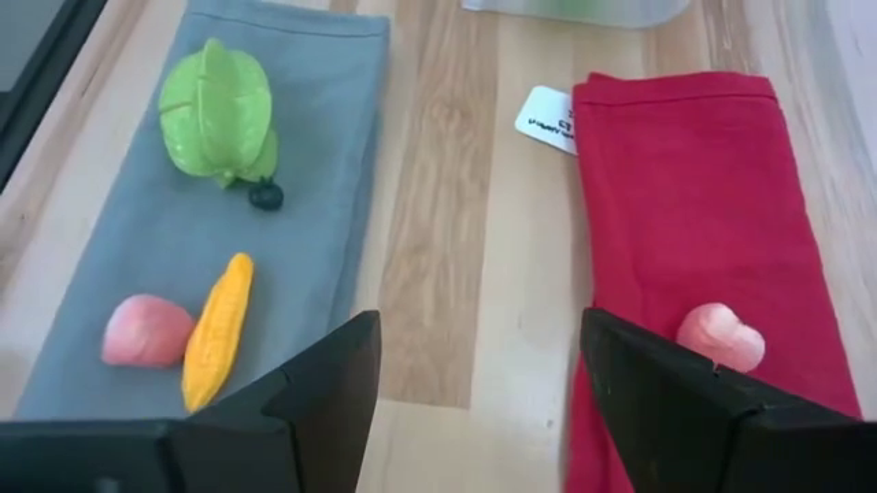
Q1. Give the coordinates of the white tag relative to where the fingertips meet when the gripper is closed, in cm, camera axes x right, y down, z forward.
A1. (5.1, -9.5, 14.0)

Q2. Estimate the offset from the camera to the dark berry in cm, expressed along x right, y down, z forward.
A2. (-8.1, -2.4, 20.5)

